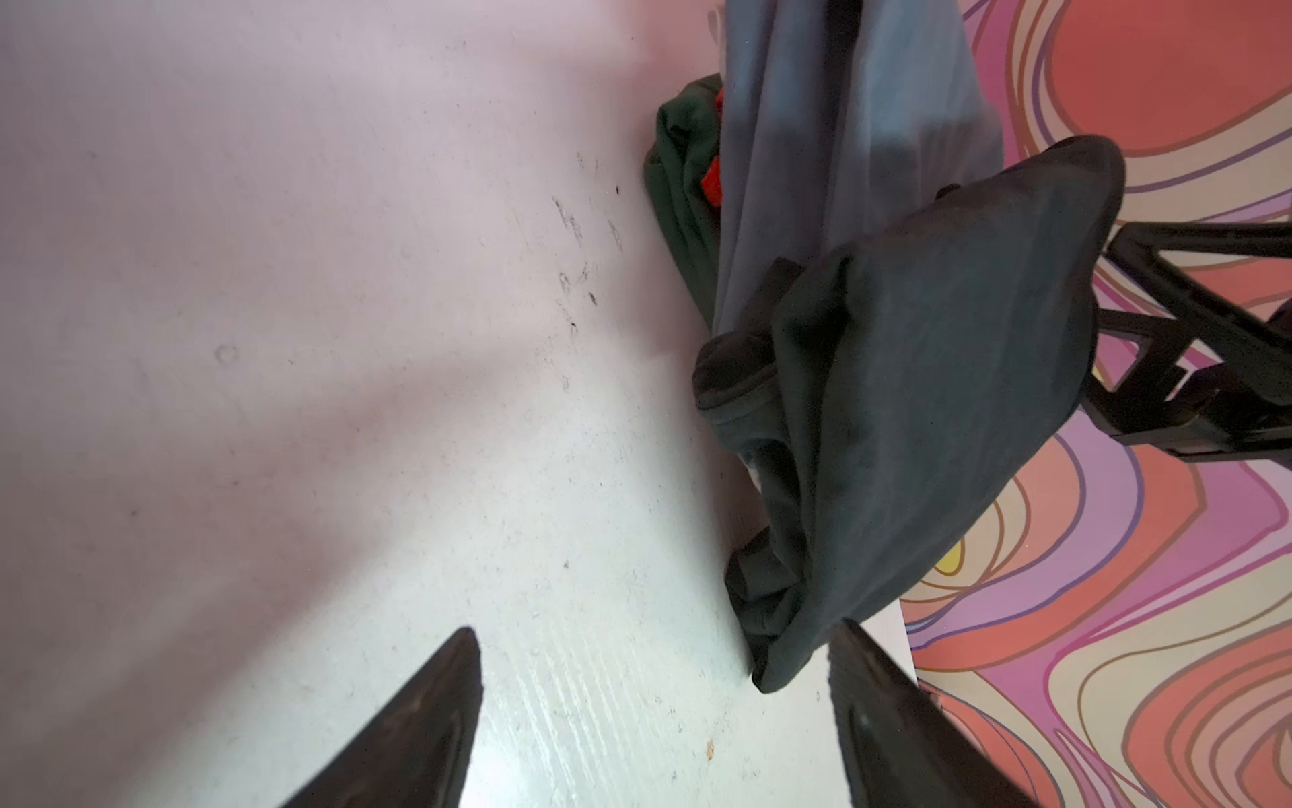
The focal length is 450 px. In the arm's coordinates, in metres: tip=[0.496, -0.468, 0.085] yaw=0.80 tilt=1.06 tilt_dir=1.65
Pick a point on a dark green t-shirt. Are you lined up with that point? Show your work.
Dark green t-shirt: at (680, 174)
Where the gripper would land if lowered vertically: (480, 620)
Error right in the image ≈ 0.067 m
Error up in the image ≈ 0.169 m
Image right, in the arm's axes = (cos(yaw), sin(yaw)) = (cos(0.80), sin(0.80)) = (0.697, 0.717)
Image up, in the arm's axes = (-sin(yaw), cos(yaw)) = (-0.717, 0.697)
Move = error right × image right + error up × image up = 0.067 × (0.697, 0.717) + 0.169 × (-0.717, 0.697) = (-0.074, 0.166) m
Goal = tip + move = (0.496, -0.468) + (-0.074, 0.166) = (0.422, -0.302) m
Length of the move = √((-0.074)² + 0.166²) = 0.182 m
Lined up (within 0.02 m)? 0.182 ≥ 0.02, so no
